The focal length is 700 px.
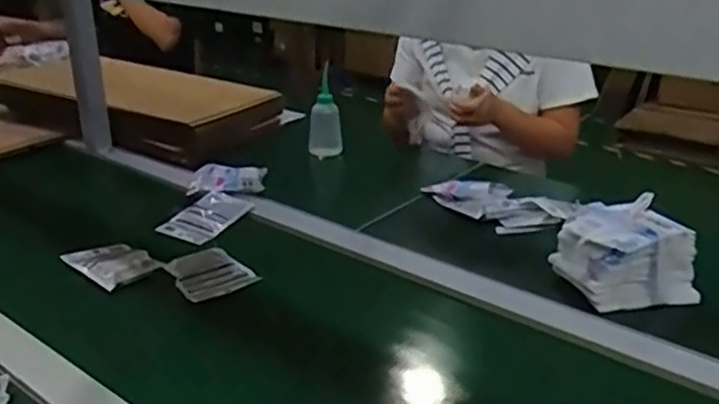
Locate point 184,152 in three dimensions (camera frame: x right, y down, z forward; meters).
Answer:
(-0.325, -0.091, 1.304)

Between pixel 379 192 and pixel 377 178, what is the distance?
28 millimetres

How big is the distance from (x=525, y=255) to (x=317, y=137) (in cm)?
46.7

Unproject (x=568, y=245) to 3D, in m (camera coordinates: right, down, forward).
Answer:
(0.274, 0.056, 0.917)

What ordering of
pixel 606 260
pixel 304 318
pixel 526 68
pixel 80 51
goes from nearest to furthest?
pixel 606 260, pixel 304 318, pixel 80 51, pixel 526 68

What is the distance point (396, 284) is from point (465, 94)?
0.499m

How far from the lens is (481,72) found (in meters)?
1.437

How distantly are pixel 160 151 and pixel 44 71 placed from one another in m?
0.734

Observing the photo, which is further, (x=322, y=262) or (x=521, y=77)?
(x=521, y=77)

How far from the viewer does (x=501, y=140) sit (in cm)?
150.3

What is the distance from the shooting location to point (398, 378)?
1.098 metres

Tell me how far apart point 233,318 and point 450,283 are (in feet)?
1.035

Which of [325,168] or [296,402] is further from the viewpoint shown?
[325,168]

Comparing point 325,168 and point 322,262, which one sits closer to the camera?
point 322,262

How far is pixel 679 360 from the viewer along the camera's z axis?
825mm

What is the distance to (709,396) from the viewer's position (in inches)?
31.42

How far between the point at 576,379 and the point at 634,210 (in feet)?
0.937

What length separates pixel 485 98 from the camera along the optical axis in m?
1.360

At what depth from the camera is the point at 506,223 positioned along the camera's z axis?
1.084 metres

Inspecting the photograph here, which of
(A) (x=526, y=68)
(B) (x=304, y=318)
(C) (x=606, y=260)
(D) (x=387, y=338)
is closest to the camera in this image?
(C) (x=606, y=260)

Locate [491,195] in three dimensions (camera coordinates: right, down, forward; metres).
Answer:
(0.215, -0.010, 1.139)

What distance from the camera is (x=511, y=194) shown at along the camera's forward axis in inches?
45.68

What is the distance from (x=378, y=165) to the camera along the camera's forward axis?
4.526 feet
